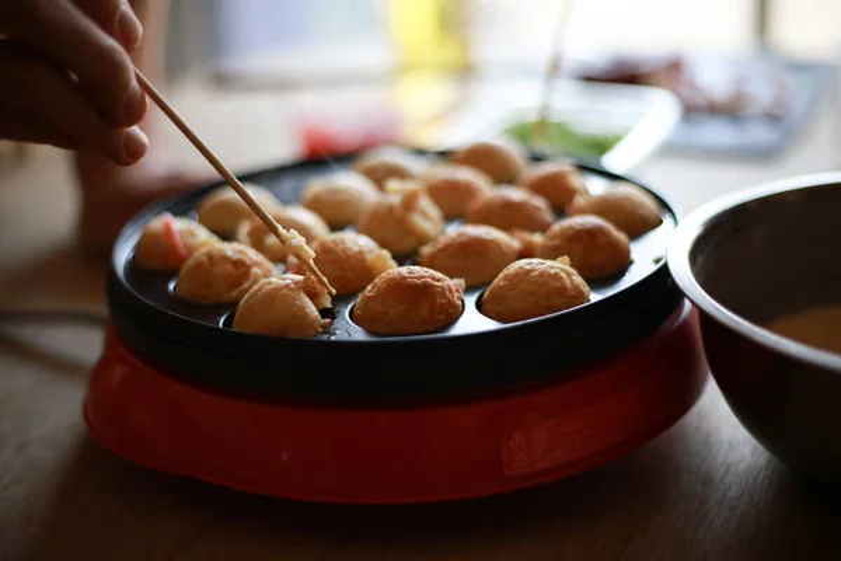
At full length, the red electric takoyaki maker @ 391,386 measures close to 9.7 inches.
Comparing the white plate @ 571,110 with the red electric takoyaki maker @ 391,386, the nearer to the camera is the red electric takoyaki maker.
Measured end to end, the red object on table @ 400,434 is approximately 9.4 inches.
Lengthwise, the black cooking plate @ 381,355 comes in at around 8.8 inches.
